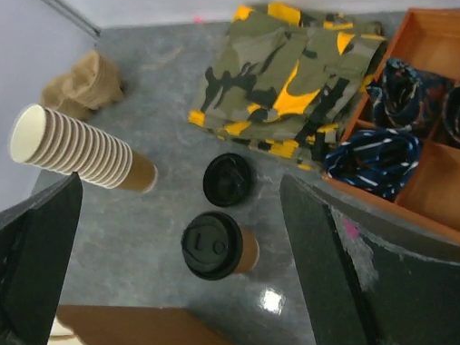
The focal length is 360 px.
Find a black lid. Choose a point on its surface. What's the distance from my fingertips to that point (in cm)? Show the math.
Where the fingertips would meet: at (180, 182), depth ≈ 14.9 cm
Black lid: at (211, 241), depth ≈ 45.8 cm
Forward = object depth - fingertip depth = 45.8 - 14.9 = 30.9 cm
Right of the fingertips ≈ 3.6 cm
Down from the fingertips ≈ 11.9 cm
Straight-line distance = √(forward² + right² + down²) = √(30.9² + 3.6² + 11.9²) = 33.3 cm
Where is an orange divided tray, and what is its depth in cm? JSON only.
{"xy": [435, 40], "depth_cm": 48.0}
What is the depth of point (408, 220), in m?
0.418
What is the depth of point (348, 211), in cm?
9.9
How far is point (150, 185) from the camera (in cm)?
68.3
